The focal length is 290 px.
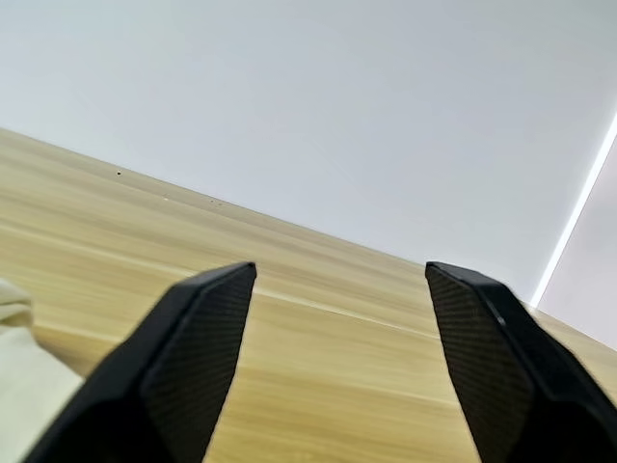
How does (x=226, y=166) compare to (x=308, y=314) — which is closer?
(x=308, y=314)

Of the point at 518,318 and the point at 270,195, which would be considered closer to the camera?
the point at 518,318

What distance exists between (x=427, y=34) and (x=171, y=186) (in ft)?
1.830

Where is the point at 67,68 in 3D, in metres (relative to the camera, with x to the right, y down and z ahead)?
(-0.407, -0.295, 0.478)

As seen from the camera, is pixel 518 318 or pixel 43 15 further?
pixel 43 15

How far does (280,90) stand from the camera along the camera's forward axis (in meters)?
0.535

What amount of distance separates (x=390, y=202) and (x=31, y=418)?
1.995 feet

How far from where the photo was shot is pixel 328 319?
31.5 cm

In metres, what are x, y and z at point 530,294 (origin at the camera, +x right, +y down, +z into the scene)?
(0.553, 0.120, 0.744)

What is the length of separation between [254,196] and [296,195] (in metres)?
0.086

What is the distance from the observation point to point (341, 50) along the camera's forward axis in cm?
53.2

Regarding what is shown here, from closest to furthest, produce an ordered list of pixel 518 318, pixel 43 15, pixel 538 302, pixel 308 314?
pixel 518 318 → pixel 308 314 → pixel 43 15 → pixel 538 302

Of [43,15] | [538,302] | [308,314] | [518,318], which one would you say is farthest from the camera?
[538,302]

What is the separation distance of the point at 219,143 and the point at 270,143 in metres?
0.095

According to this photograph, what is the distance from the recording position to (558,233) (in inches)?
27.97

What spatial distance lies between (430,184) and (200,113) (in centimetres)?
48.0

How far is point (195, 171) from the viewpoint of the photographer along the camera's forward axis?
1.836 feet

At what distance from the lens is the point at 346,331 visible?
1.003 ft

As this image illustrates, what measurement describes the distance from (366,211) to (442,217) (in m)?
0.178

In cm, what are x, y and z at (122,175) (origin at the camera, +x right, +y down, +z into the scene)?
(-34.3, -13.1, 52.9)

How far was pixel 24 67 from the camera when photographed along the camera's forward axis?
1.531 ft

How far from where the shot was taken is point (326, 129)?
56.9 cm

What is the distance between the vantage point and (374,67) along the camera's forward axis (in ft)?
1.799
